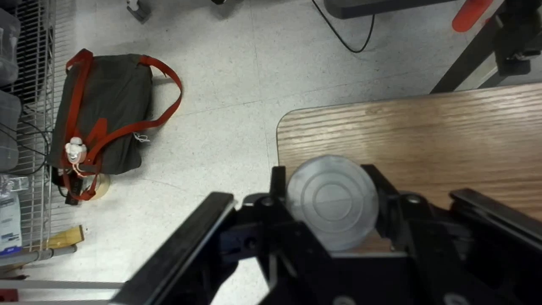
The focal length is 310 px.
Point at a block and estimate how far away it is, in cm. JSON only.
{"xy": [333, 203], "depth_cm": 14.6}
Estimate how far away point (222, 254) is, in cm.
10.9
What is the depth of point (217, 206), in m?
0.117
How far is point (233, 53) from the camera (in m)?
1.021
